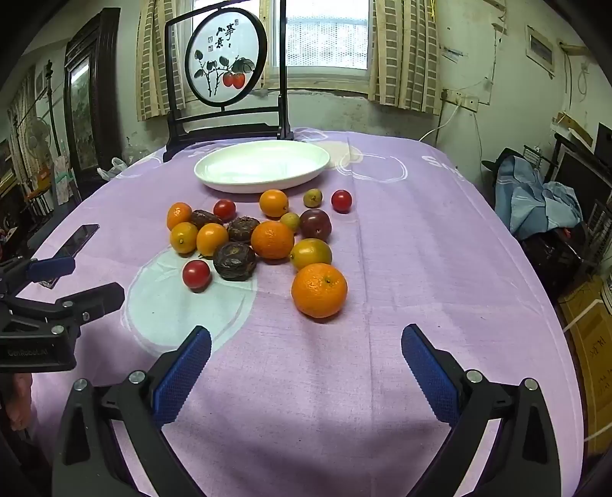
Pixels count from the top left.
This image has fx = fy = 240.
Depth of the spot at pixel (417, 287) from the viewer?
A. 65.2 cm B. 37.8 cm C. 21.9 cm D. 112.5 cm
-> C
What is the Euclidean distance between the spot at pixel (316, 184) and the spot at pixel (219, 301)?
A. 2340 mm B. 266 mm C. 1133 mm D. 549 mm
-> B
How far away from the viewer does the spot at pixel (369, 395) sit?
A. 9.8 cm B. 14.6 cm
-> B
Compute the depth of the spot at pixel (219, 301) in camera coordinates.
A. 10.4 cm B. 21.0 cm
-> B
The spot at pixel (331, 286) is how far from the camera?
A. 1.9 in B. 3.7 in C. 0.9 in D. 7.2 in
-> D
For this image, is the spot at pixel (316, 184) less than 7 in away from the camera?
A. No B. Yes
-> A
